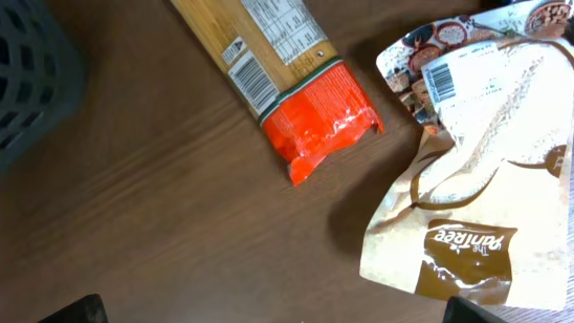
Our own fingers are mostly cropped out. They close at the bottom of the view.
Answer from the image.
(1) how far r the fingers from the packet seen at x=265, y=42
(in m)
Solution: 0.223 m
